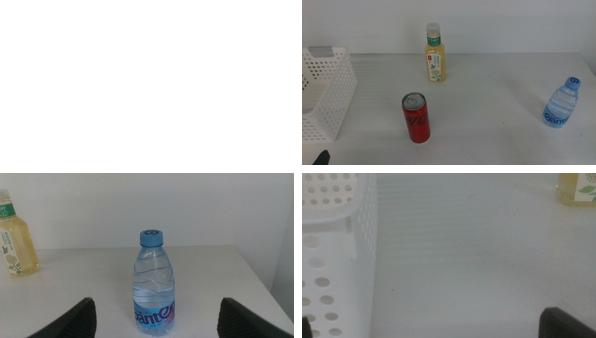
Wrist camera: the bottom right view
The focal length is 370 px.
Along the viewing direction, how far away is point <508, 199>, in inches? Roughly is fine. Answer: It's roughly 20 in from the lens.
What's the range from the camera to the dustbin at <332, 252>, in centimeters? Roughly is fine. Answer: 22 cm or so.
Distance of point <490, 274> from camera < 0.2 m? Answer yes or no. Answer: no
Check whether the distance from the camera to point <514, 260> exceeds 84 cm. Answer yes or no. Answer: no
